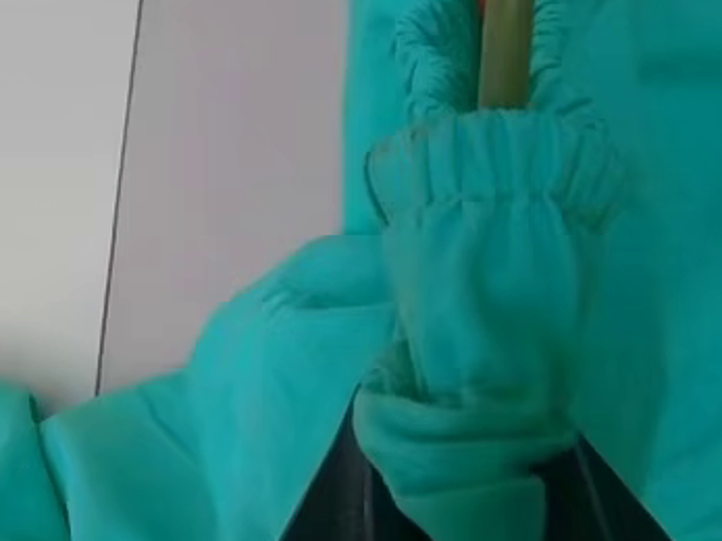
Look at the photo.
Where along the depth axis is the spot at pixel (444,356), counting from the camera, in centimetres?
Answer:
6.4
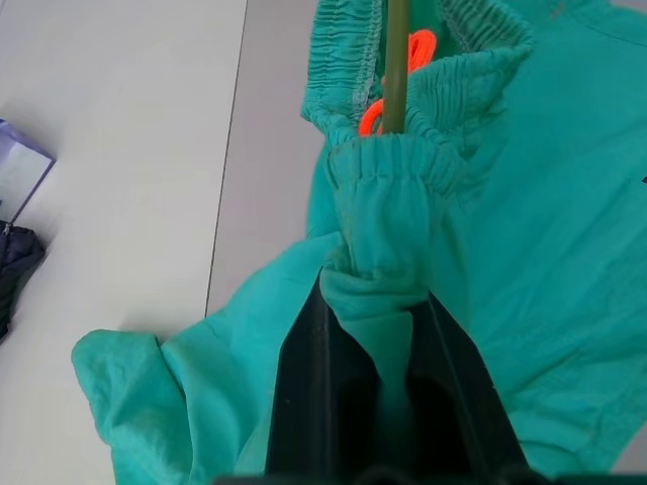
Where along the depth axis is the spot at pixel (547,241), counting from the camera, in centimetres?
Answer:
21.6
